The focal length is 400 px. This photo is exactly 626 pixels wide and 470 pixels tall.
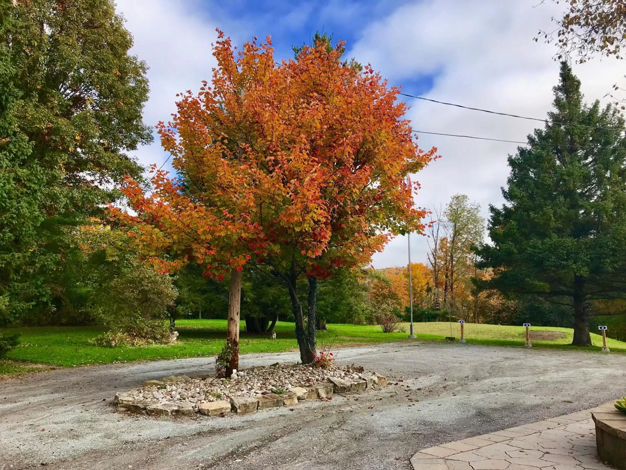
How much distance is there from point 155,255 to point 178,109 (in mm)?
3039

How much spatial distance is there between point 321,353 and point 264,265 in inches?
138

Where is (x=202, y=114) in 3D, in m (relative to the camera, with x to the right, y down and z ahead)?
(-2.29, -2.48, 8.19)

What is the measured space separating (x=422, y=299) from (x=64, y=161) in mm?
37901

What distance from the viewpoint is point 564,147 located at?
2106 cm

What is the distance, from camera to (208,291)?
21172mm

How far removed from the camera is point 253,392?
6.77 metres

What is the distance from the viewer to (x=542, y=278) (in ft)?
65.9

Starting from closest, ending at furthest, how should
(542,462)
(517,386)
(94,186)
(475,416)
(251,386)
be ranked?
(542,462) < (475,416) < (251,386) < (517,386) < (94,186)

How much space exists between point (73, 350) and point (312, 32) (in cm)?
1403

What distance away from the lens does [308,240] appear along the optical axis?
7.25m

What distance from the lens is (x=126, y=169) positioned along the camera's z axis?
757 inches

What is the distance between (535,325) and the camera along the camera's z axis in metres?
30.0

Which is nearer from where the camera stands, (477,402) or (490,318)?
(477,402)

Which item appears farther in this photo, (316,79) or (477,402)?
(316,79)

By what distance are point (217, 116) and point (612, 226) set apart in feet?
59.9

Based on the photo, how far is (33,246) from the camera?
35.7 ft

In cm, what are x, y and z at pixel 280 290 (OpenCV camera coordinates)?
(-172, 288, 2081)

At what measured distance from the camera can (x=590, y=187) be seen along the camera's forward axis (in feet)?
65.9

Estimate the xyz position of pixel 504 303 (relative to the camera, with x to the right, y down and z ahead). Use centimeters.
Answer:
(1581, 569, 3284)

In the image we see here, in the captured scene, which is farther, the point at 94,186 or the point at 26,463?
the point at 94,186

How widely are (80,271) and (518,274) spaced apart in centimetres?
2066

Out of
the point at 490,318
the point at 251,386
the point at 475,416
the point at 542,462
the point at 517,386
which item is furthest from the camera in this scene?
the point at 490,318
